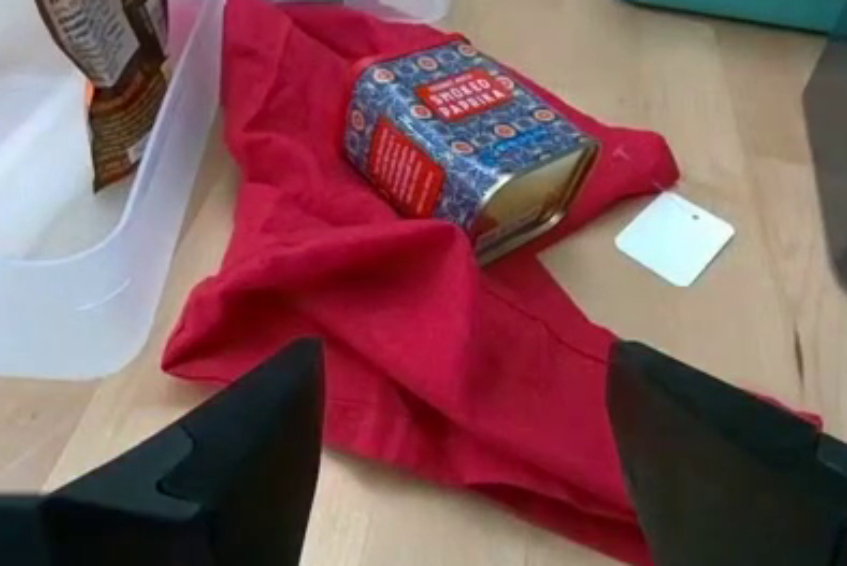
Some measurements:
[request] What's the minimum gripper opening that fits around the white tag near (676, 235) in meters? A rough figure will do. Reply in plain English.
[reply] I'd put it at 0.03 m.
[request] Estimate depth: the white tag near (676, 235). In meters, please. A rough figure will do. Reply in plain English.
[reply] Maybe 0.30 m.
